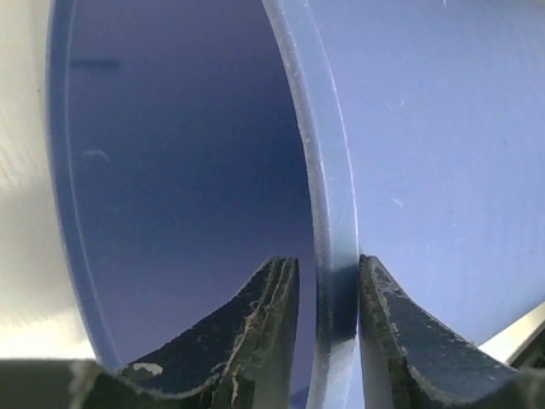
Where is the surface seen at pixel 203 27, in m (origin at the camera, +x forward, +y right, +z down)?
(0.229, -0.028, -0.072)

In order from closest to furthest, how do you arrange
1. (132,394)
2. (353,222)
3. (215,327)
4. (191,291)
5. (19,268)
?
1. (132,394)
2. (215,327)
3. (353,222)
4. (191,291)
5. (19,268)

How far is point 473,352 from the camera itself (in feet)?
0.263

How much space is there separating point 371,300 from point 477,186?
8.4cm

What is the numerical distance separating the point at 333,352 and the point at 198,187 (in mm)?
142

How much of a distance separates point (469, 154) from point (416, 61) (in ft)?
0.114

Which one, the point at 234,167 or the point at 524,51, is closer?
the point at 524,51

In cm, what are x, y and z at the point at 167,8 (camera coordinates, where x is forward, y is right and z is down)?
(22.2, -4.1, -7.8)

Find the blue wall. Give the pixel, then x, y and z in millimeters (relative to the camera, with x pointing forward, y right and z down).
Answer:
(471, 104), at (170, 63, -32)

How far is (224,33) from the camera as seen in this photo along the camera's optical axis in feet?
0.757

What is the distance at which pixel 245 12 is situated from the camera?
221 mm

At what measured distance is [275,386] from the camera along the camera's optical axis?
0.295ft

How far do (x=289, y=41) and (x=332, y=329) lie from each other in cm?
6.8

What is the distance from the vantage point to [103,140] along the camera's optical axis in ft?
0.837

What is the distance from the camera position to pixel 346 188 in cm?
12.8

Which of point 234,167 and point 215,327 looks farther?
point 234,167

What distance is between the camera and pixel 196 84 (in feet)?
0.807

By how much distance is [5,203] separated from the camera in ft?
1.016
